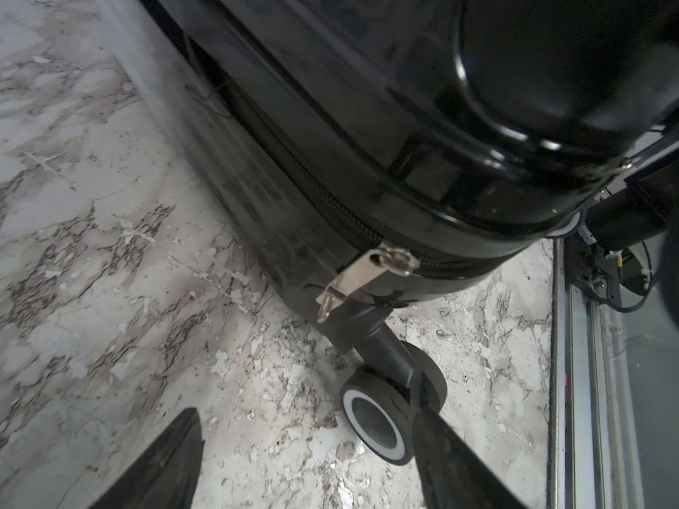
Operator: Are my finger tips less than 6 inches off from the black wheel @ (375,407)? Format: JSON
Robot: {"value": true}
